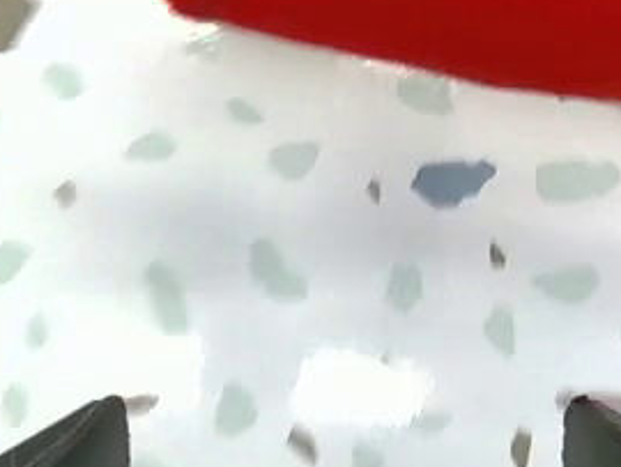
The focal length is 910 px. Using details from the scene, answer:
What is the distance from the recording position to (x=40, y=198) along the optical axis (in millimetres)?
218

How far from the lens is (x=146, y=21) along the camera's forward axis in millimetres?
211

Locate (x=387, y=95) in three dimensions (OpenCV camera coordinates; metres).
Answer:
(0.018, -0.032, 0.216)

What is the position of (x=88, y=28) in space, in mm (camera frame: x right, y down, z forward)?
(-50, -46, 211)

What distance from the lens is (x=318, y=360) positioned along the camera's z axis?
22.8 cm

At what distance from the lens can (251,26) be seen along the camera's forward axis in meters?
0.205

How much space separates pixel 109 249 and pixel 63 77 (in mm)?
41

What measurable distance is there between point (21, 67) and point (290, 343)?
0.090m

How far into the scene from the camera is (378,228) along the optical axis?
222 millimetres

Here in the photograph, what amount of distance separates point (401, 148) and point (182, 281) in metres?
0.062

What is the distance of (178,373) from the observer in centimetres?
22.8

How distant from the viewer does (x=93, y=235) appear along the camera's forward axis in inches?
8.67

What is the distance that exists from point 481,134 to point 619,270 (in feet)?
0.165

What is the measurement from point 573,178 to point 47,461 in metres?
0.152

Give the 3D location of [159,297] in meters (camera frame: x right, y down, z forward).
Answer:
(-0.037, 0.016, 0.224)

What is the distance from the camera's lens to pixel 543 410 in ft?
0.763

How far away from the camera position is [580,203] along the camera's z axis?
0.222 meters

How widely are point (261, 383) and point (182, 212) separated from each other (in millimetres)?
47
